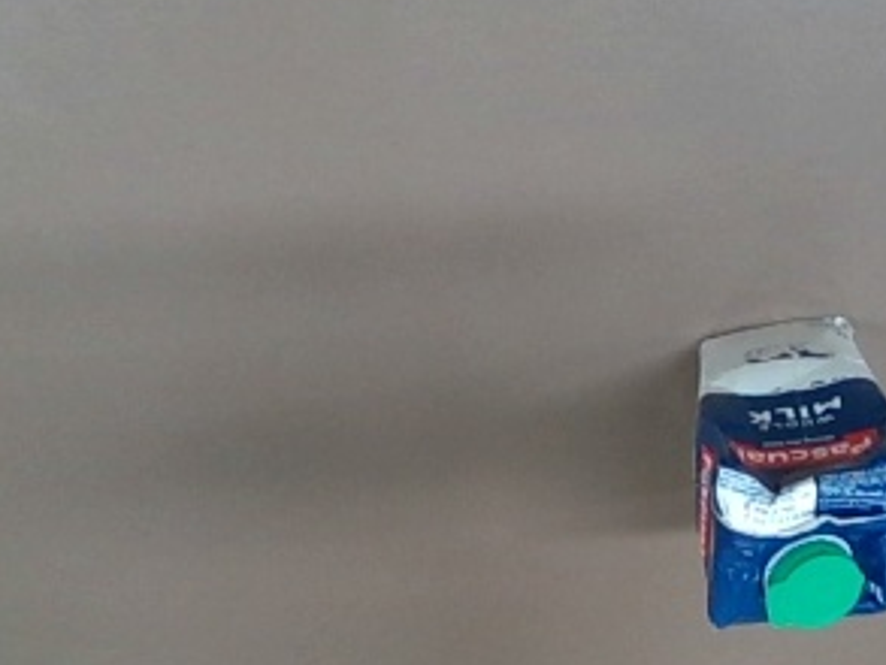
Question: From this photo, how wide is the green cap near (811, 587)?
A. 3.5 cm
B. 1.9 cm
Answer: A.

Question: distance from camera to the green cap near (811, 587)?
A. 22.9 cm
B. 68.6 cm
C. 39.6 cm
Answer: C.

